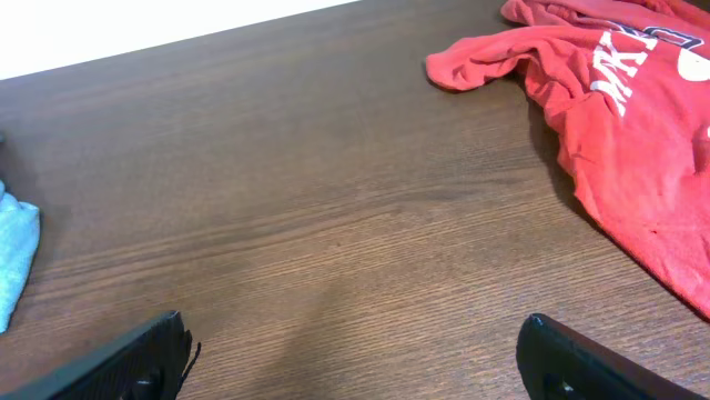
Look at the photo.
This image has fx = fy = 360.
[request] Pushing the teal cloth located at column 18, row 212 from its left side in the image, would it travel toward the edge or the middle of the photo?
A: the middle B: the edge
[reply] A
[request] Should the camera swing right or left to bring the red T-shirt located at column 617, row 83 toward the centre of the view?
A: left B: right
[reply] B
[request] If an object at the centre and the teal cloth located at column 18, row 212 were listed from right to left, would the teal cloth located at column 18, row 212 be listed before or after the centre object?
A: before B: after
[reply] B
